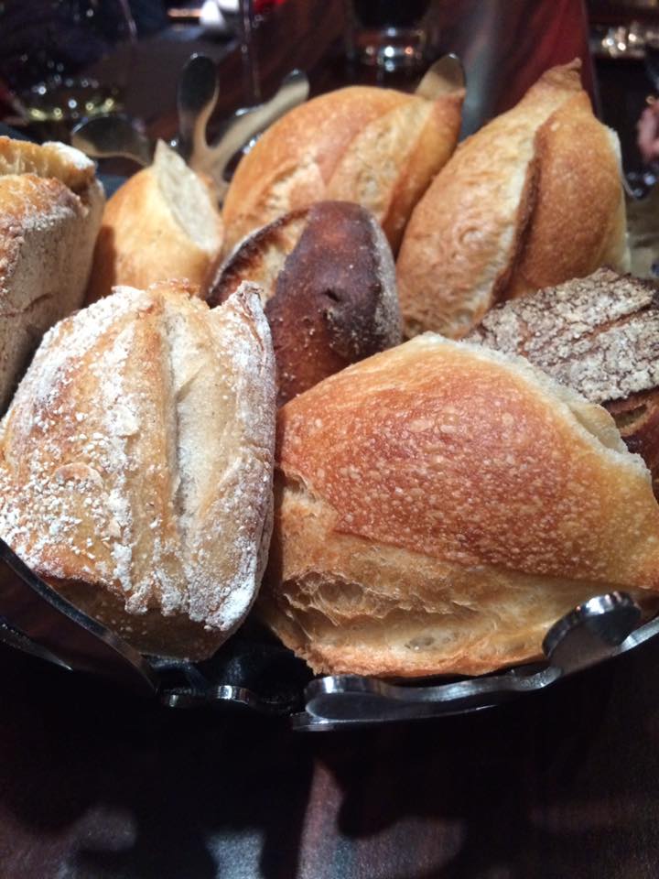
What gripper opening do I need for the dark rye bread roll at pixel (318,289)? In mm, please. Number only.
59
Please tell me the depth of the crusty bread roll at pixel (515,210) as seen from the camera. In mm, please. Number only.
421
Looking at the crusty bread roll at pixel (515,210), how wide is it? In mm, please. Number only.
69
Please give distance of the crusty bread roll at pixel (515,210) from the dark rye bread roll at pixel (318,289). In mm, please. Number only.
84
